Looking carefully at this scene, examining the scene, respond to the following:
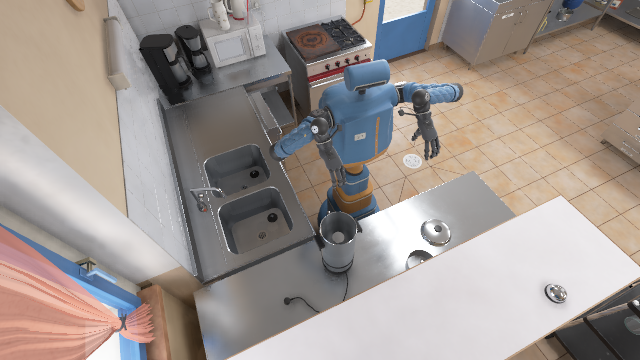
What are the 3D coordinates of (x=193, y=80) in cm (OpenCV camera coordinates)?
(-114.7, -90.2, 280.5)

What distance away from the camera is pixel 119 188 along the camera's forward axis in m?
1.163

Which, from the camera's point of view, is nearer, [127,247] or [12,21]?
[12,21]

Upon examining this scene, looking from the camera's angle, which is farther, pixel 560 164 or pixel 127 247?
pixel 560 164

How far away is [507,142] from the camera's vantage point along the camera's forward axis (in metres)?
3.352

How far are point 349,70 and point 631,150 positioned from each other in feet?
10.876

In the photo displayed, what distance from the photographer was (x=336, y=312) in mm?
1357

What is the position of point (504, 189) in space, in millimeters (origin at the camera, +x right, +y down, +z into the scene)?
(1792, 92, 3006)

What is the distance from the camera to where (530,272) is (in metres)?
1.427

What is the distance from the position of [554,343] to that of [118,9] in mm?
4122

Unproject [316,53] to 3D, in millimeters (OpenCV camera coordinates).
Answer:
(-33, -1176, 2877)

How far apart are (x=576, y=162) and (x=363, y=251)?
2797 millimetres

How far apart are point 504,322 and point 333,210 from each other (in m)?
1.378

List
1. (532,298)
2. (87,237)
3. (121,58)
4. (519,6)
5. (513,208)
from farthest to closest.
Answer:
(519,6) → (513,208) → (121,58) → (532,298) → (87,237)

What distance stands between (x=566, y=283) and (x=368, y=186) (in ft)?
4.073

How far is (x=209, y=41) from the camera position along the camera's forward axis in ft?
8.776

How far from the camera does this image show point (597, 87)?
381.4 centimetres

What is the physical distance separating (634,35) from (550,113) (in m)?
2.400

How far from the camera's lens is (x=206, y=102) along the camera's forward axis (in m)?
2.621

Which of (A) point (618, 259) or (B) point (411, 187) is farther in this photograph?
(B) point (411, 187)

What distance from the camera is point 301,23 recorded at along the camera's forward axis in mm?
3292

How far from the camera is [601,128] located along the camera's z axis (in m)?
3.420

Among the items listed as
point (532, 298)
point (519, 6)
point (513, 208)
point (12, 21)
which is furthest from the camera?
point (519, 6)
